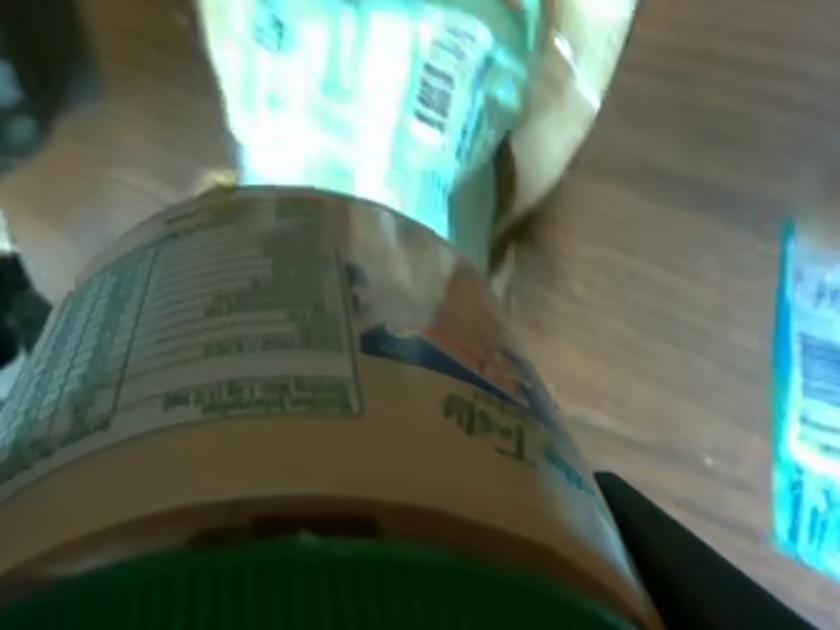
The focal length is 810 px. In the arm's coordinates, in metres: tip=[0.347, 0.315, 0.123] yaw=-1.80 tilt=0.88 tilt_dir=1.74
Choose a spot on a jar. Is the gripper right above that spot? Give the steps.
Jar: at (263, 423)
Where the gripper would land: (799, 103)
Error right in the image ≈ 0.003 m
Error up in the image ≈ 0.031 m (measured in the arm's xy plane; from this camera angle, the point appears below the landing spot)
Image right, in the arm's axes = (cos(yaw), sin(yaw)) = (cos(-1.80), sin(-1.80)) = (-0.227, -0.974)
Image up, in the arm's axes = (-sin(yaw), cos(yaw)) = (0.974, -0.227)
Move = error right × image right + error up × image up = 0.003 × (-0.227, -0.974) + 0.031 × (0.974, -0.227) = (0.030, -0.010) m
New position = tip + move = (0.347, 0.315) + (0.030, -0.010) = (0.377, 0.305) m
Length of the move = √(0.030² + (-0.010)²) = 0.032 m
Lined up (within 0.02 m)? 0.032 ≥ 0.02, so no
